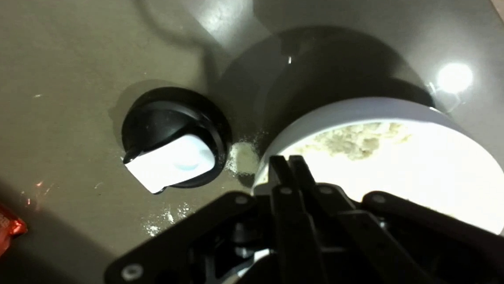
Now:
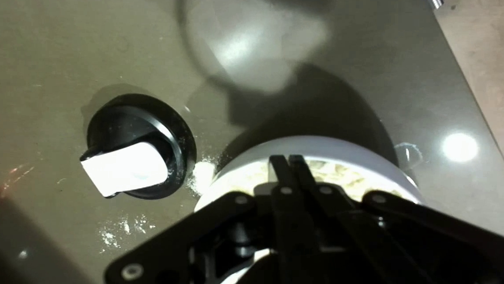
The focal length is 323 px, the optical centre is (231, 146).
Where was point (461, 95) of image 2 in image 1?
[496, 30]
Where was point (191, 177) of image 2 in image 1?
[229, 159]
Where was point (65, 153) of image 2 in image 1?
[98, 157]
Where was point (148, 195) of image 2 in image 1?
[193, 184]
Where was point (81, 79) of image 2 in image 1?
[103, 83]
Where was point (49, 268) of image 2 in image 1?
[98, 268]
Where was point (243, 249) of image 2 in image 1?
moved
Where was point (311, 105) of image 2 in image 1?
[344, 67]
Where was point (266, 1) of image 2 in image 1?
out of view
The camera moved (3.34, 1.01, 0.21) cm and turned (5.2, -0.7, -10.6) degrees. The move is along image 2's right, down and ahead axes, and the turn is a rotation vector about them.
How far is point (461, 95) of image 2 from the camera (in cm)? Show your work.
Same point in image 1: (496, 30)
Lens distortion: small
Corrected for the turn = (496, 30) rotated by (-5.2, 0.7, 10.6) degrees = (511, 111)
Parallax in x = 511 − 461 = 50 px
Pixels from centre = 511 − 231 = 280 px
Depth = (focal length × move right − pixels from centre × move ahead) / parallax = (323 × 3.34 − 280 × 0.21) / 50 = (1078.82 − 58.8) / 50 = 1020.02 / 50 = 20.4 cm
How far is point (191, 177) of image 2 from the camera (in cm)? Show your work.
Same point in image 1: (229, 159)
Lens distortion: small
Corrected for the turn = (229, 159) rotated by (-5.2, 0.7, 10.6) degrees = (228, 188)
Parallax in x = 228 − 191 = 37 px
Pixels from centre = 228 − 231 = -3 px
Depth = (focal length × move right − pixels from centre × move ahead) / parallax = (323 × 3.34 − (-3) × 0.21) / 37 = (1078.82 − (-0.63)) / 37 = 1079.45 / 37 = 29.2 cm
